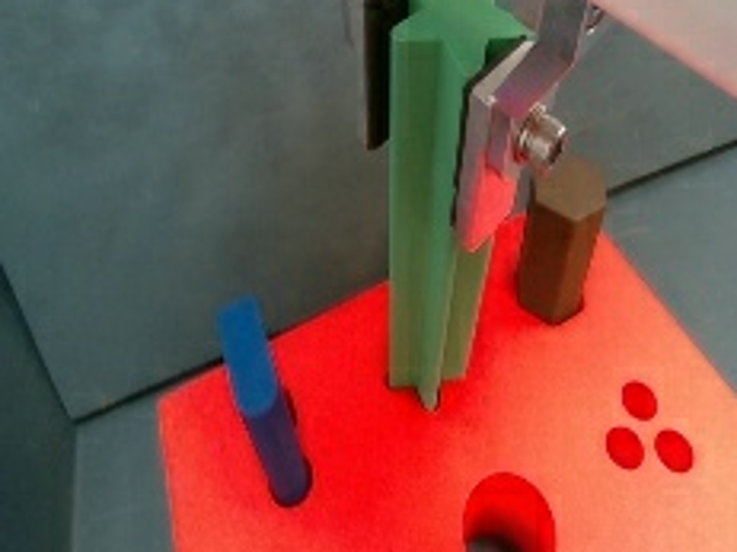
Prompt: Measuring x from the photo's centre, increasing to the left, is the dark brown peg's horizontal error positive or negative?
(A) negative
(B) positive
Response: A

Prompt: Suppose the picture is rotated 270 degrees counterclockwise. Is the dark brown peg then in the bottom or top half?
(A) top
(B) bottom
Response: B

